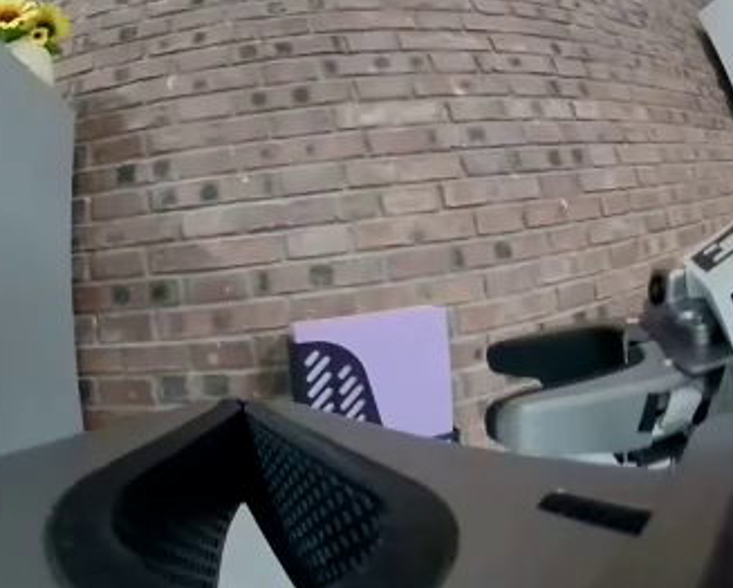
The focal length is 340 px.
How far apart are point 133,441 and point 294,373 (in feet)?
1.46

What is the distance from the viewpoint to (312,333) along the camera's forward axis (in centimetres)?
50.4

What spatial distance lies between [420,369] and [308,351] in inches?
7.01

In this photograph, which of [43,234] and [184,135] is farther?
[184,135]

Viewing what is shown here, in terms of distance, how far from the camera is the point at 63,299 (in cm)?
39.3

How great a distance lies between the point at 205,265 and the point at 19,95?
0.41 meters

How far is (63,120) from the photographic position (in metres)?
0.37

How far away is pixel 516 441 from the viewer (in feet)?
0.51

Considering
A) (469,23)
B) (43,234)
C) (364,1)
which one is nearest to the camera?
(43,234)

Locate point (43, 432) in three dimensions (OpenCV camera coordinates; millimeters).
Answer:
(-417, 219, 322)

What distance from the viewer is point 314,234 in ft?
1.95

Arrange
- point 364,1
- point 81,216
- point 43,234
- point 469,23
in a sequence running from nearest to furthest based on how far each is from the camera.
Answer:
point 43,234 < point 81,216 < point 364,1 < point 469,23

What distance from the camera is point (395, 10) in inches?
25.22

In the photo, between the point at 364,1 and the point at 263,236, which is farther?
the point at 364,1

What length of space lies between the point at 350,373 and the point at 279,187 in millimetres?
341

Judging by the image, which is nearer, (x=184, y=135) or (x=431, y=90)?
(x=184, y=135)

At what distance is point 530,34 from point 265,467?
1.07m

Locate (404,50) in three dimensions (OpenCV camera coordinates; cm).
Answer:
(11.5, -51.4, 64.3)

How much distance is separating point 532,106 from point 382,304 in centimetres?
58.1

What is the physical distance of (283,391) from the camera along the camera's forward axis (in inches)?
22.95

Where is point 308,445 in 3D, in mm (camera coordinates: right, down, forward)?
(-13, 38, 82)

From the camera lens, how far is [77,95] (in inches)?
17.82

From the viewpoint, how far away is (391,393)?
539 millimetres
